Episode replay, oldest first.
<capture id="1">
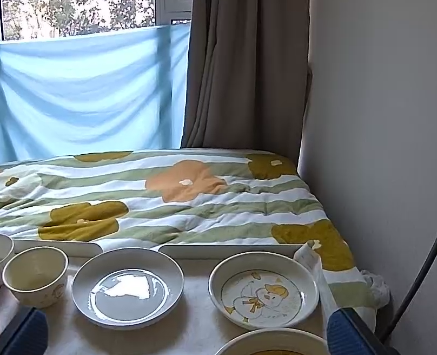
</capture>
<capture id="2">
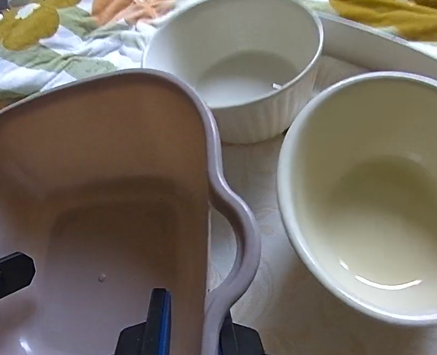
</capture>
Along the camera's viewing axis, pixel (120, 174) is 0.166m out.
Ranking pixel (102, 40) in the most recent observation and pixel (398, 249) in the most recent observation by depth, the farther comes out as pixel (102, 40) in the most recent observation.
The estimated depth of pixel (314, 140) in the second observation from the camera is 0.149m.
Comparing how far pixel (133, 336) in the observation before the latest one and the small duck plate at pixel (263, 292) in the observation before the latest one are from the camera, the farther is the small duck plate at pixel (263, 292) in the observation before the latest one.
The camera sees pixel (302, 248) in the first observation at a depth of 0.558m.
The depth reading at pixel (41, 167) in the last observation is 0.164m.
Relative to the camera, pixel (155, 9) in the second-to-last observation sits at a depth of 1.500m.
